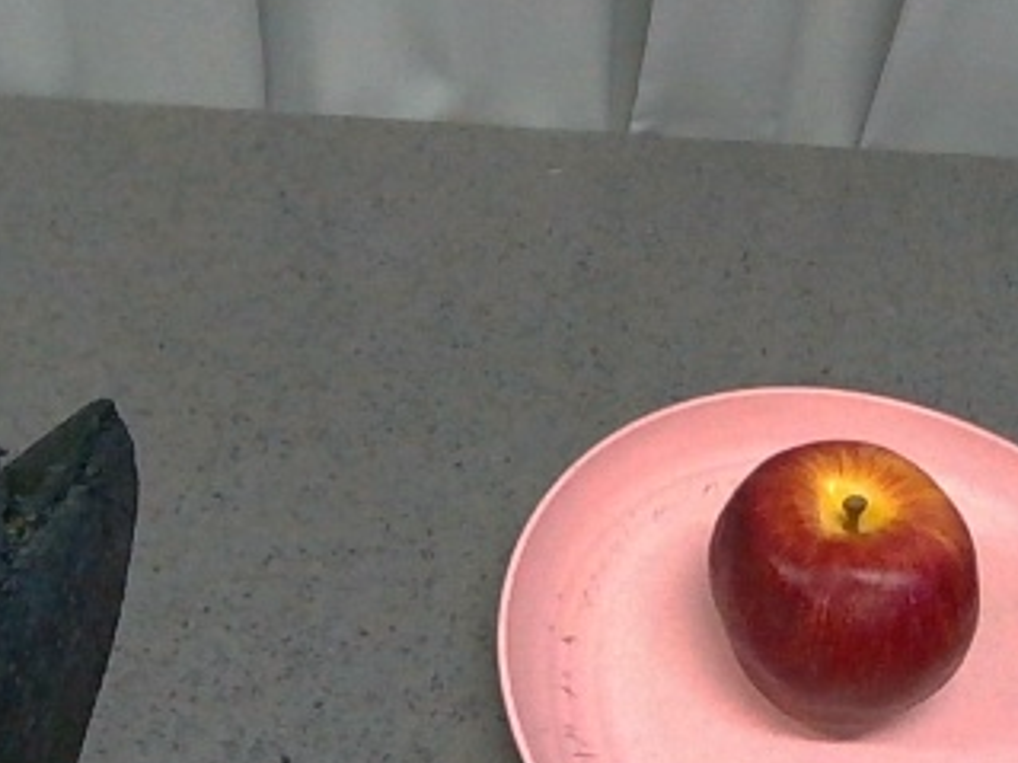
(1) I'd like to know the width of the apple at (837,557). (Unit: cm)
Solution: 7.7 centimetres.
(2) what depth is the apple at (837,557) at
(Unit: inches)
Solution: 14.0 inches.
